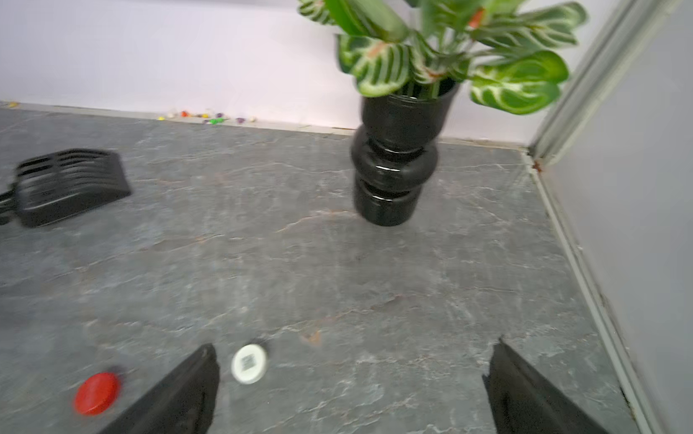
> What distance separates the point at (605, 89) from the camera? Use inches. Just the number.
14.1
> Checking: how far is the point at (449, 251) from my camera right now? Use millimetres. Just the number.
355
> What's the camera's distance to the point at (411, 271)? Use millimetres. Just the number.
339
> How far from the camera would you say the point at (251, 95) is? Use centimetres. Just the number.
46.6
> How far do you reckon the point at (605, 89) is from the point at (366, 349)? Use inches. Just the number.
17.0
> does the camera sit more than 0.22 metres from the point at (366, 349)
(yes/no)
yes
